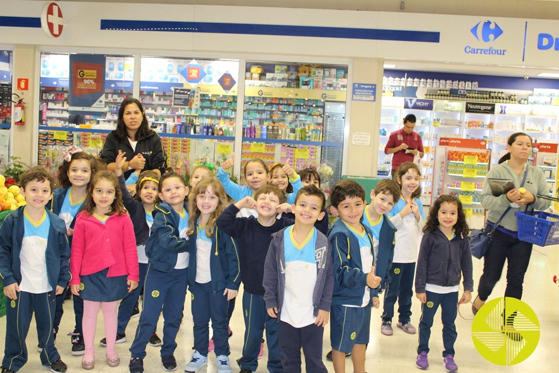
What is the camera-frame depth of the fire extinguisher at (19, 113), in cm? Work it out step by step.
Edges: (19, 99), (19, 125)
Real size parallel to the image plane ~ 38.5 cm
Size in the image = 125 - 99 = 26 px
Focal length ~ 510 px
Depth = focal length * real size / size in the image = 510 * 38.5 / 26 = 755.2 cm
